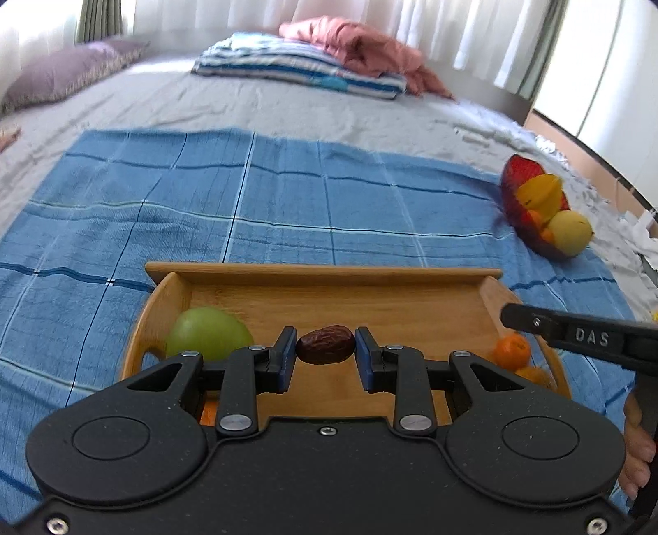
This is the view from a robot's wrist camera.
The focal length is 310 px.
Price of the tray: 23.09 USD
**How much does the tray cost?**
The tray costs 23.09 USD.

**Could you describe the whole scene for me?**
A black gripper holds a dark brown, wrinkled, date-like item above a wooden tray with fruit in it. The tray rests on a blue checked cloth spread over a bed, with a red bowl of fruit off to the right. Folded bedding and a purple pillow lie at the far end, in front of pale curtains.

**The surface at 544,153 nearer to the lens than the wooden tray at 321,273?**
no

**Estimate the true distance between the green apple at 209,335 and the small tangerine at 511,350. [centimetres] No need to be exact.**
about 25cm

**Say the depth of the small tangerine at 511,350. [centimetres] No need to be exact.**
about 24cm

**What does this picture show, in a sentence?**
It shows a black two-jawed gripper holding a brown wrinkled item over a wooden tray of fruit on a bed.

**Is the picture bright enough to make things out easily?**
Yes, it is lit by soft, bright light and the main objects are easy to see.

